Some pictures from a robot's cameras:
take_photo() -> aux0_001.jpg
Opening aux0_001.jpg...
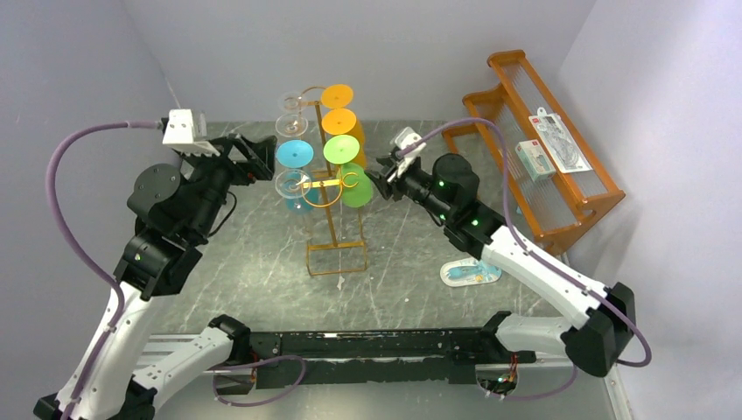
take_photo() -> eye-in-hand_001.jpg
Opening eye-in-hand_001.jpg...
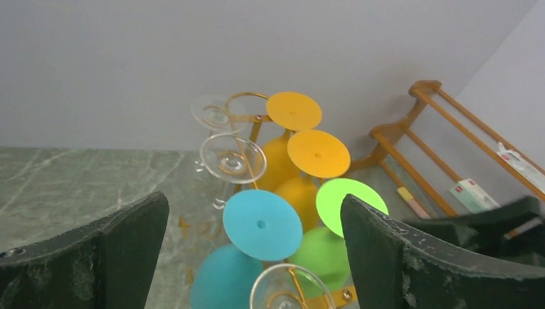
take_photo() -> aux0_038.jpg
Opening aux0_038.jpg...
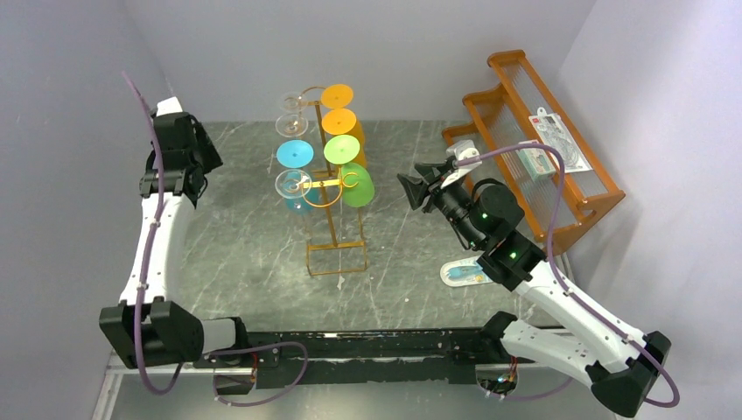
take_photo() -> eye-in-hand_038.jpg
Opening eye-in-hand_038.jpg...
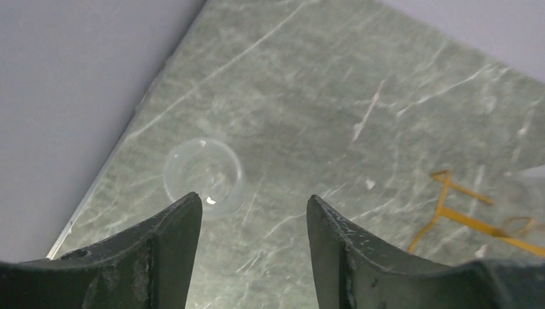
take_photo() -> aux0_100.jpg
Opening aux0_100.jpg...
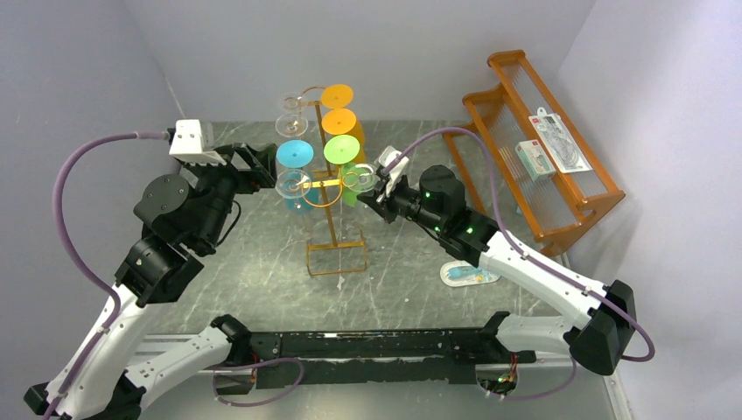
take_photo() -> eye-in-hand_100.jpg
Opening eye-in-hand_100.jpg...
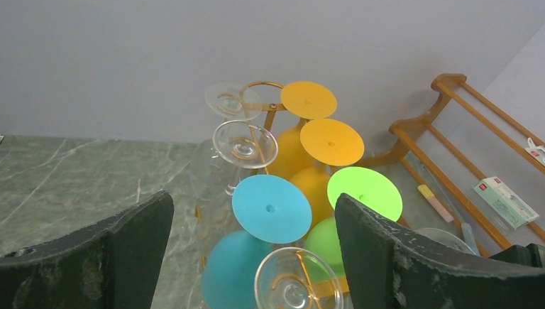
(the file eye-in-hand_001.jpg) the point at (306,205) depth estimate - 40.3 cm
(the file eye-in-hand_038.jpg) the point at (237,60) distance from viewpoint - 44.1 cm
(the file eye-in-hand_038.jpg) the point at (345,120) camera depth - 43.6 cm
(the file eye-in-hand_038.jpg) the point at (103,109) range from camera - 36.9 cm
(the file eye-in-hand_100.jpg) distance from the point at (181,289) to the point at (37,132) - 48.2 cm
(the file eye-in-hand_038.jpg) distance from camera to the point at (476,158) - 44.2 cm
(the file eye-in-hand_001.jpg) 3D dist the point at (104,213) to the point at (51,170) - 15.6 cm
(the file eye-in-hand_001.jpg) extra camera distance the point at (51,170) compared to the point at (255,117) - 22.7 cm
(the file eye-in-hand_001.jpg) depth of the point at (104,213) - 58.4 cm
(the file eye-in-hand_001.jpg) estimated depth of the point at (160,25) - 54.8 cm
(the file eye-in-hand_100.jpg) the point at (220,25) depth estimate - 58.5 cm
